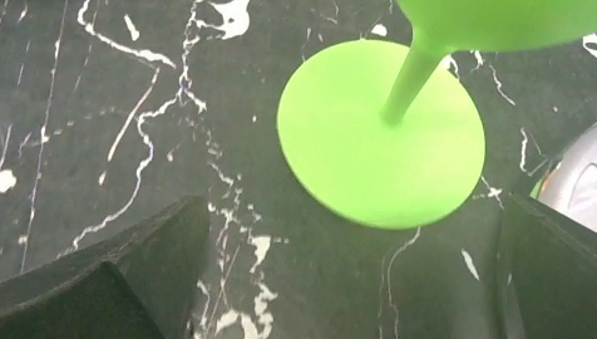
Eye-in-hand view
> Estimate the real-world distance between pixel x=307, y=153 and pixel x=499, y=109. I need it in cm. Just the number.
7.9
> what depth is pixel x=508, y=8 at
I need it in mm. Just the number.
93
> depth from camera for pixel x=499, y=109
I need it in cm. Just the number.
20.1
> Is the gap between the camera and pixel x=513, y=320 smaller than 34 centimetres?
Yep
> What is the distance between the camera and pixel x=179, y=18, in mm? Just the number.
199
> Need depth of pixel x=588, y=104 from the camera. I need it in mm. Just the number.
208
